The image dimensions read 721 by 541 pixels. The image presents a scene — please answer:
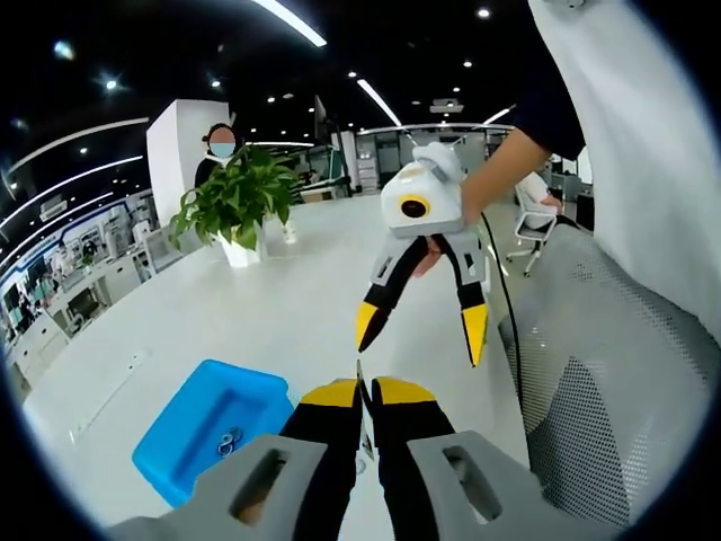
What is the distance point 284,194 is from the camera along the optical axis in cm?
59.5

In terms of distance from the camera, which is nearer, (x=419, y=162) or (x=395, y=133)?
(x=419, y=162)

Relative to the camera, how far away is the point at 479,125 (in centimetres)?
464.7

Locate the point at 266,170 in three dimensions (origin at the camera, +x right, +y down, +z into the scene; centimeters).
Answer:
(-25.8, -26.7, 54.5)

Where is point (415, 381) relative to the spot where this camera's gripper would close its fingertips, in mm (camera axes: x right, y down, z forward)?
(50, 59, 119)

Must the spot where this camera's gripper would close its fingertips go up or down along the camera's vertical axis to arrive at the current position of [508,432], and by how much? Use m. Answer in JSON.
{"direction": "down", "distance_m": 0.087}

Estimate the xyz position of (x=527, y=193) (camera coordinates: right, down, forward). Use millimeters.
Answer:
(1337, -654, 1551)

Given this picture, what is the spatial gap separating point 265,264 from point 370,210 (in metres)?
0.67

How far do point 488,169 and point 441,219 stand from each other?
0.426ft

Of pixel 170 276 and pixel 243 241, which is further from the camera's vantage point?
pixel 170 276

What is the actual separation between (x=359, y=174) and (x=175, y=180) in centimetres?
422.3

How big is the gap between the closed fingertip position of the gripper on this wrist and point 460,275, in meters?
0.13

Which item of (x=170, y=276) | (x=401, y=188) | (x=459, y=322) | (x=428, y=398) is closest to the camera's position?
(x=428, y=398)

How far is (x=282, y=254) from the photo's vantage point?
2.294 feet

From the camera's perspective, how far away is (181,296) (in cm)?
50.9

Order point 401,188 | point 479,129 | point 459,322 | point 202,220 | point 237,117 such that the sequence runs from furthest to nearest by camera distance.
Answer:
1. point 479,129
2. point 237,117
3. point 202,220
4. point 459,322
5. point 401,188

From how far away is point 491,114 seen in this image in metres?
4.30

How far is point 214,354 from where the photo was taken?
301mm

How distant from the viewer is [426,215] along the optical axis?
20.6 cm

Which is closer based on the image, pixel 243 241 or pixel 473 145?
pixel 243 241

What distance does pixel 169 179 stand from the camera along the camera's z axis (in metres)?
2.17

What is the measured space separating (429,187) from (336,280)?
33.1 cm

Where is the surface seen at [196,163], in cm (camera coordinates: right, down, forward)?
(-219.6, -141.8, 229.3)

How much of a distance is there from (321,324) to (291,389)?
12.8 cm

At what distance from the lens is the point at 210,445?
0.16 metres

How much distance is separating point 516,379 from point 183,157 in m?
3.45

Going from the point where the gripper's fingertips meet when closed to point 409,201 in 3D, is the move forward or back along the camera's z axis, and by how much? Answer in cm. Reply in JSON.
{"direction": "forward", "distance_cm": 8.3}
